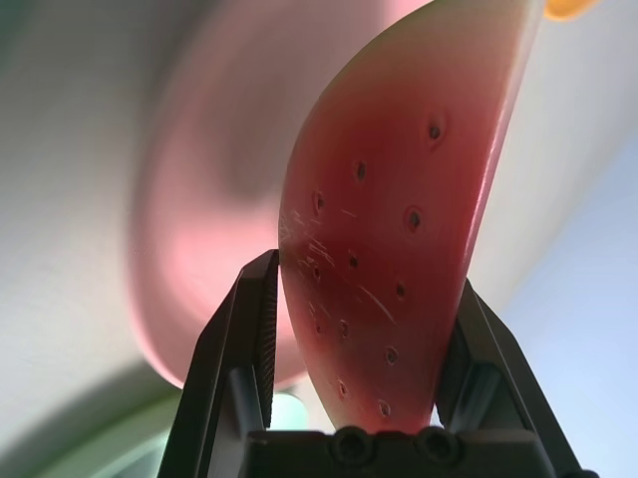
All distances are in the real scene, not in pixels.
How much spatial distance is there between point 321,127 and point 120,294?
84mm

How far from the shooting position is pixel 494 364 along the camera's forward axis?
0.082 m

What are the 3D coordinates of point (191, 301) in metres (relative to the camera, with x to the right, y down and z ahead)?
(-0.046, 0.024, 0.148)

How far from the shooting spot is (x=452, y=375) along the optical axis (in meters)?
0.092

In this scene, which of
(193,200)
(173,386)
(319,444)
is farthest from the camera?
(173,386)

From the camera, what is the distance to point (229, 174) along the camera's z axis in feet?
0.421

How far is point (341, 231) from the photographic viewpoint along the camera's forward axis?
0.324 ft

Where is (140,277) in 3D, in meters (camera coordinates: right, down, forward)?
(-0.057, 0.013, 0.128)

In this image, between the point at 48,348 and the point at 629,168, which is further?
the point at 629,168

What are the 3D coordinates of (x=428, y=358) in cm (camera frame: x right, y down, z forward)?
(2.7, 2.8, 9.2)

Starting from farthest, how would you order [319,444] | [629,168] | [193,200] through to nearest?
1. [629,168]
2. [193,200]
3. [319,444]

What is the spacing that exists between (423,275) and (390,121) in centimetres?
3.4

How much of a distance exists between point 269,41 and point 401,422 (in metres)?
0.112

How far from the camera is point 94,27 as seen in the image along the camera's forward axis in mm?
83

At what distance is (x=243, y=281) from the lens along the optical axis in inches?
4.04

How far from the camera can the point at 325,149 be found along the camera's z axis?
96 millimetres

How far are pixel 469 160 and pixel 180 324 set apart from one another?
12.2 cm

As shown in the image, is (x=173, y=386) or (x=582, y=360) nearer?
(x=173, y=386)

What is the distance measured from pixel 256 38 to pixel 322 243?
60 millimetres

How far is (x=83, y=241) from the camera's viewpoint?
108mm

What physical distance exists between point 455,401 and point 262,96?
9.9 cm

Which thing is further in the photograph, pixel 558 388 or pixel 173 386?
pixel 558 388

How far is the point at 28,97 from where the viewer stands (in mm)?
82
